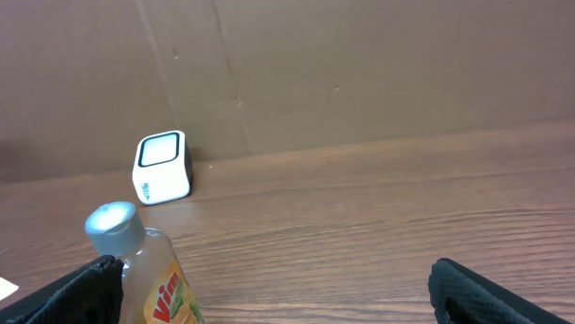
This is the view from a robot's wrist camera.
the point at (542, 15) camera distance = 48.9 centimeters.
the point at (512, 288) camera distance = 27.9 centimeters.
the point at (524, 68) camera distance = 52.5 centimeters.
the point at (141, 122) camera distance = 65.6 centimeters.
